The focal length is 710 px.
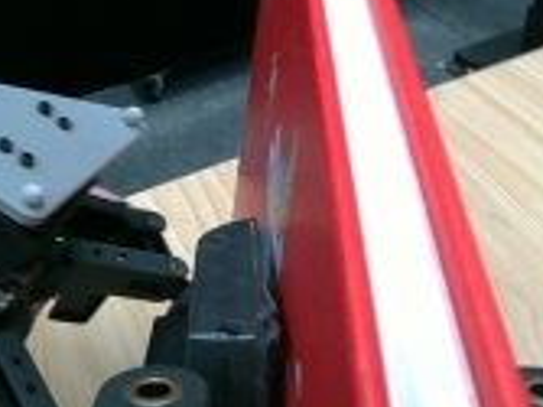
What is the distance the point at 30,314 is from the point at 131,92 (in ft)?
4.906

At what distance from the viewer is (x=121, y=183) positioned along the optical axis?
145.1 centimetres

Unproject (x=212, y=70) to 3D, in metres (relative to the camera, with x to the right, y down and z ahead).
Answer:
(-0.146, -0.329, 1.765)

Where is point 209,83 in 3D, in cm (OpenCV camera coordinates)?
(-15.0, -28.9, 171.7)

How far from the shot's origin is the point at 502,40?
5.425 feet

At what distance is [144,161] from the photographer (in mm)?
1506

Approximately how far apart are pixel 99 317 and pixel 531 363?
21.7cm

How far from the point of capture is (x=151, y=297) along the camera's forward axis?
273mm

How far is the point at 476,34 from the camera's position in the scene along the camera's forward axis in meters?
1.766

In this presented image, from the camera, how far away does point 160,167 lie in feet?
4.849

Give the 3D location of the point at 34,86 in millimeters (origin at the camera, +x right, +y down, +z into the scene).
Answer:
(-480, -236, 1418)

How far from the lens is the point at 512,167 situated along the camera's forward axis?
0.432 m

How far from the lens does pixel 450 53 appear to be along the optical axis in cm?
170.7

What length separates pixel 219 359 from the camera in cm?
7.8

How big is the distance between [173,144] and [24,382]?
1.342m
